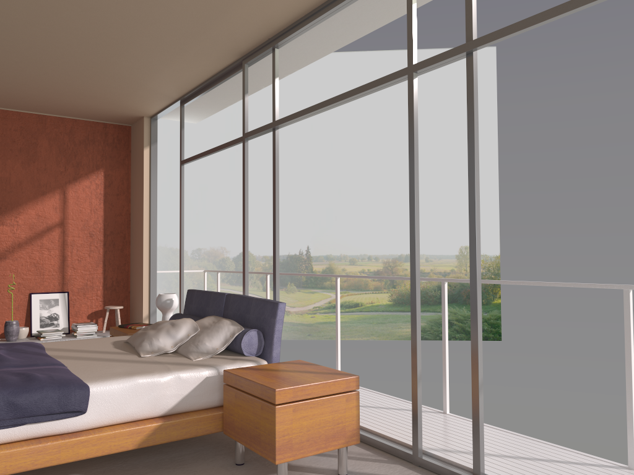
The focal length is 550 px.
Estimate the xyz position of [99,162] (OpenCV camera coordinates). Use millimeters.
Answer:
(-2996, -1027, 7558)

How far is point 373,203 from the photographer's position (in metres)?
24.0

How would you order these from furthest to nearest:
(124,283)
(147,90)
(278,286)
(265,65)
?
(124,283)
(147,90)
(265,65)
(278,286)

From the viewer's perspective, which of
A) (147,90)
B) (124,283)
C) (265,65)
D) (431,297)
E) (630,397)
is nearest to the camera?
(630,397)

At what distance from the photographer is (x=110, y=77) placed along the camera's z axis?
576 cm

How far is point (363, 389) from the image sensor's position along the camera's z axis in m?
4.85

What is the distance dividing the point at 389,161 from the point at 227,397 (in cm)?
2143

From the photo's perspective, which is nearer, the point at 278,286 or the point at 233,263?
the point at 278,286

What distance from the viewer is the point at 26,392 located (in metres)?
2.81

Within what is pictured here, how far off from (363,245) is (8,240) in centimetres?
1802

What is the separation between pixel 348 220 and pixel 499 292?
712cm

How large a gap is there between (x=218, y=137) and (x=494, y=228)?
1273 cm

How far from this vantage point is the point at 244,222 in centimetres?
514

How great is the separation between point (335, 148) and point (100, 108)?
17.7 m

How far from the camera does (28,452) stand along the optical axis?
2.77m

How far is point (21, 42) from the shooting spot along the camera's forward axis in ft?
15.9

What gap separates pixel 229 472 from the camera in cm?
319

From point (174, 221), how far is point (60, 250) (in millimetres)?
17697

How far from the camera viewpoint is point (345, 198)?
79.0 ft

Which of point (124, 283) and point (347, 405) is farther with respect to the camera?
point (124, 283)

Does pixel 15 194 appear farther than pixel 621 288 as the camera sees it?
Yes

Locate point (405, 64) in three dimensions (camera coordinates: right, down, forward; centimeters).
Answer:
(387, -762, 2408)

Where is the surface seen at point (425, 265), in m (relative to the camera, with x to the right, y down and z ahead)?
(4.66, 1.19, 23.69)
